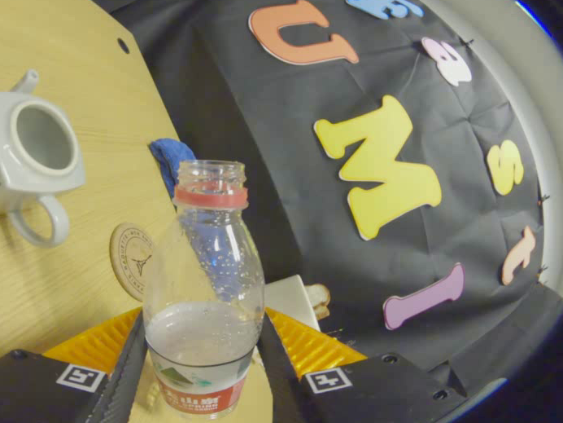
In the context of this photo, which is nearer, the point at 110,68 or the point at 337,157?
the point at 110,68

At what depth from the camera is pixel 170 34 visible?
662 millimetres

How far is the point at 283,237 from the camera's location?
69.1 cm

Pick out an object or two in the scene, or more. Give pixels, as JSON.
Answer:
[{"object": "water bottle", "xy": [202, 288]}]

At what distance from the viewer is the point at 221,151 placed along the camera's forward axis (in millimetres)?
676

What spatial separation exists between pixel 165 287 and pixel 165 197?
0.34 m

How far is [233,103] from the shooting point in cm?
67.5

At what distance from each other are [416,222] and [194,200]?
29.74 inches

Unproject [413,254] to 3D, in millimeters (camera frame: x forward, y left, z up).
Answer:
(704, -404, -145)

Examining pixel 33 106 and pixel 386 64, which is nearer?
pixel 33 106

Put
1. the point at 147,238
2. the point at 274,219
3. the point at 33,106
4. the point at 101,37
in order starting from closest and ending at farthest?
1. the point at 33,106
2. the point at 147,238
3. the point at 101,37
4. the point at 274,219

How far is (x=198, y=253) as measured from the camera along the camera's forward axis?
0.11m

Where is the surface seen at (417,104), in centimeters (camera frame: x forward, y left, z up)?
(73.1, -49.1, 37.8)

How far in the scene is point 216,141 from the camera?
675mm

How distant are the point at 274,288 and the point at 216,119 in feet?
1.75

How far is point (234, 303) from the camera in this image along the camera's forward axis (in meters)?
0.11

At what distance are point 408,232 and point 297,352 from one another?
715mm

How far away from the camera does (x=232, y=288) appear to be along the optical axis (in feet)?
0.35
